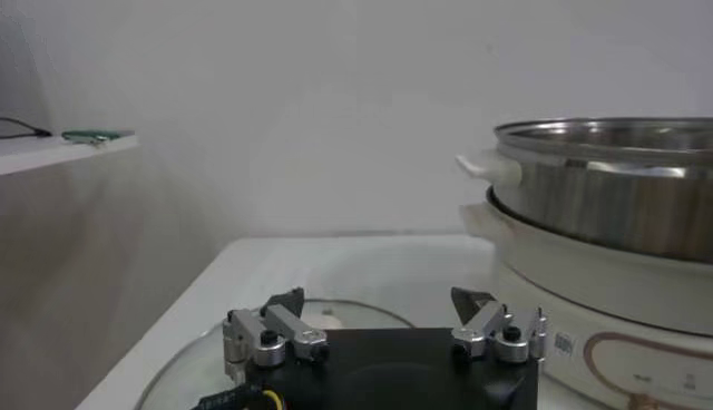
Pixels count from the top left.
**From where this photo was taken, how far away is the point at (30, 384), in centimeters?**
86.1 centimeters.

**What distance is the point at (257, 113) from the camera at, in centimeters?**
64.9 centimeters.

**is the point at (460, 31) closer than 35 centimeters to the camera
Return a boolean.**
False

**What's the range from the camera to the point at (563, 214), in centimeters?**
27.5 centimeters.

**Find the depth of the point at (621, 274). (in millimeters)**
253 millimeters.

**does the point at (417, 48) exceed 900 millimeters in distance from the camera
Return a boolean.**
False

